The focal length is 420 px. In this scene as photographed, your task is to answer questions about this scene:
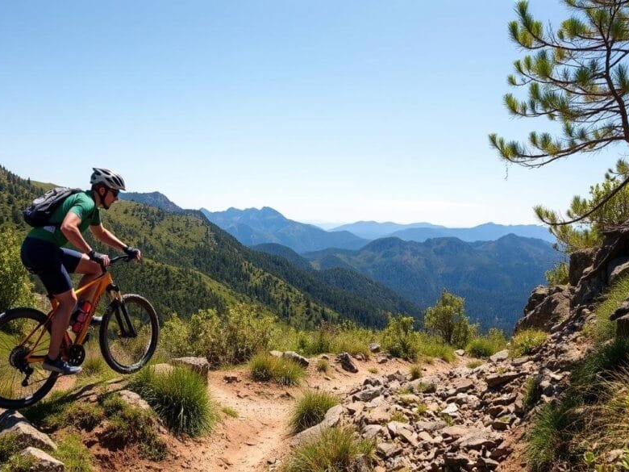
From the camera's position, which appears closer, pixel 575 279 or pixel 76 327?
pixel 76 327

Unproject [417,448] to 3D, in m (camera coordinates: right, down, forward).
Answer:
(1.71, 3.57, 7.14)

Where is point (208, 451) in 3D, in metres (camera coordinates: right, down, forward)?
(-2.09, 4.20, 8.01)

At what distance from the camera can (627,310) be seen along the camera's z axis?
7.44 m

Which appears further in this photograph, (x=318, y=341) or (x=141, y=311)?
(x=318, y=341)

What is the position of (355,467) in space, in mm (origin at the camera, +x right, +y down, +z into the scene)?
(629, 3696, 6699)

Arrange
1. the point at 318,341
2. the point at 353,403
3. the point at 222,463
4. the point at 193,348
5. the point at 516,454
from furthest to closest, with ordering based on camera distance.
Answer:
the point at 318,341
the point at 193,348
the point at 353,403
the point at 222,463
the point at 516,454

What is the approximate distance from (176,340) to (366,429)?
39.0 ft

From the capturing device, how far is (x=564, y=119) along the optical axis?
894 centimetres

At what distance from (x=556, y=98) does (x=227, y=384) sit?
10.6 meters

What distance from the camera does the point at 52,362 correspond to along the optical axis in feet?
21.2

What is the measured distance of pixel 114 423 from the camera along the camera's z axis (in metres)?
7.00

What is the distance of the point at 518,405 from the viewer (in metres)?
7.53

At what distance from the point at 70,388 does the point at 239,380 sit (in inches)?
205

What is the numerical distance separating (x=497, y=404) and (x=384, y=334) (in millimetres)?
15917

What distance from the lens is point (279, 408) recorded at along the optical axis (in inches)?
439

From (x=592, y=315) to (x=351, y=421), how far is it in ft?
19.7

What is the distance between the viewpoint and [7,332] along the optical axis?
668cm

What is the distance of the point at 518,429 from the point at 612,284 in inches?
215

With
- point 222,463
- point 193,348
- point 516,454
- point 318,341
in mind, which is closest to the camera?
point 516,454

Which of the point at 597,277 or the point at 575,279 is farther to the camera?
the point at 575,279

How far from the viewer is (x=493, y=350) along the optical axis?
22.0 meters

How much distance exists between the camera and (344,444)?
6861mm
